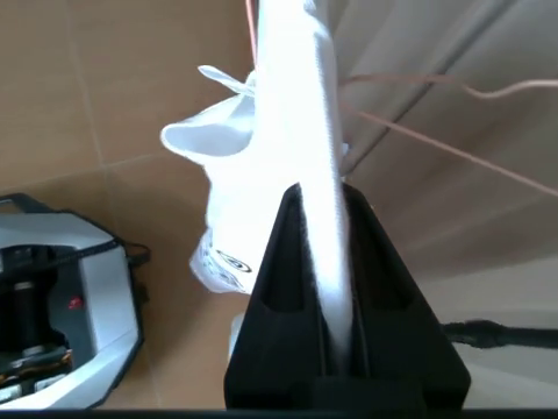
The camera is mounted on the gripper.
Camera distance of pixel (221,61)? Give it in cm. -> 129.8 cm
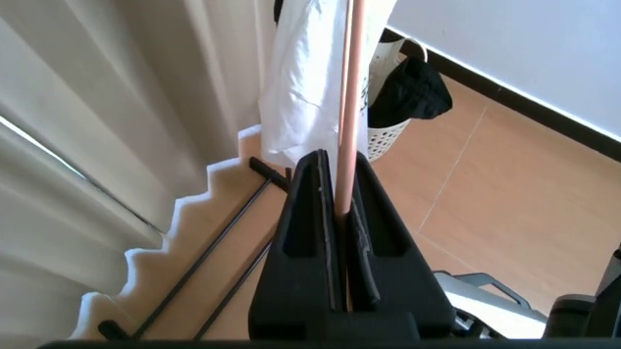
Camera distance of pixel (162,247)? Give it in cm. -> 114.1 cm
